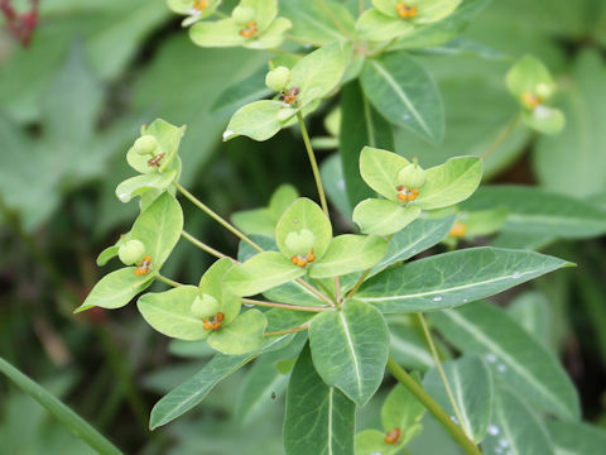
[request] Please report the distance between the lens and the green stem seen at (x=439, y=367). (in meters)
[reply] Somewhere near 0.310 m.
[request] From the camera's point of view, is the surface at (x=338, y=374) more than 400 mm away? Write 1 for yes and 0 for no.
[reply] 0
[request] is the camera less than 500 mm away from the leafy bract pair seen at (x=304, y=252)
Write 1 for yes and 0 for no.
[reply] 1
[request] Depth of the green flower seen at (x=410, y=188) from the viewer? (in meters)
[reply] I'd say 0.266 m.
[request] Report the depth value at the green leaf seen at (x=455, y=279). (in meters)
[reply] Somewhere near 0.275 m.
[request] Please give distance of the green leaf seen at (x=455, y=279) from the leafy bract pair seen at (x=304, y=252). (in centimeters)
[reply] ~4.1 cm
